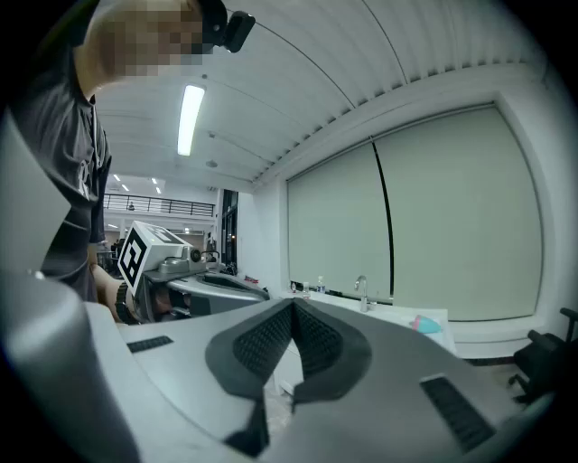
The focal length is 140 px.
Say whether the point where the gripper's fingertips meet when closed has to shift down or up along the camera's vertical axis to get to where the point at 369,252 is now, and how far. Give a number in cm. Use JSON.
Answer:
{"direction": "down", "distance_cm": 21.6}

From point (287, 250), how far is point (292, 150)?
71.75 inches

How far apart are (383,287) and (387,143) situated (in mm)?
1748

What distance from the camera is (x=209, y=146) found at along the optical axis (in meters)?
1.918

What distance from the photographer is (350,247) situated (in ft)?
5.589

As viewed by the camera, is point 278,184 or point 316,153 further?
point 278,184

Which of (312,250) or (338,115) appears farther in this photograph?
(312,250)

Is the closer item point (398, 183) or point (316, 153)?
point (398, 183)

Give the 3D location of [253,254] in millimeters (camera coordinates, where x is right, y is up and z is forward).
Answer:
(-948, -588, 3246)

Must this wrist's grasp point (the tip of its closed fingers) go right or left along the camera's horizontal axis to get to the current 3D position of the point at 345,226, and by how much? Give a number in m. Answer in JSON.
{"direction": "right", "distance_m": 0.729}

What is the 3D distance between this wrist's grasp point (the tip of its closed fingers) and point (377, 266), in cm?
171.5

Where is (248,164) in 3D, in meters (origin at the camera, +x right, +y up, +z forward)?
(-0.893, 1.374, 2.590)

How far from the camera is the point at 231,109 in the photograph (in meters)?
1.317

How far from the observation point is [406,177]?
46.98 inches

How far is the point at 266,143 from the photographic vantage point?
203.4cm

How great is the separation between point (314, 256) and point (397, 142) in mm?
1957

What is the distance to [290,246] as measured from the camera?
2.568 m

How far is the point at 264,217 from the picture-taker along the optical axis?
2.952 metres

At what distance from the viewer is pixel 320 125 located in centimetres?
167.3

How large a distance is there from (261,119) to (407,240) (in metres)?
2.344

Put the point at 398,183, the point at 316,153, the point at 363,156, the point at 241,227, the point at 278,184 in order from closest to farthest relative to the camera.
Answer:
the point at 398,183, the point at 363,156, the point at 316,153, the point at 278,184, the point at 241,227

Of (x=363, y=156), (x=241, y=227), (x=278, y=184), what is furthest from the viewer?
(x=241, y=227)

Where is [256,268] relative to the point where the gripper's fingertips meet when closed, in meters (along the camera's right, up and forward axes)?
(-0.818, -0.831, 2.989)

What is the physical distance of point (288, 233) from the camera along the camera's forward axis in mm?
2614

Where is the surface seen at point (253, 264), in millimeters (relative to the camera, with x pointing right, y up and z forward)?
(-954, -837, 3243)

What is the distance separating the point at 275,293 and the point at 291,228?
4.309 feet

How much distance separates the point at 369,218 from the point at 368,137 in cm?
109.9
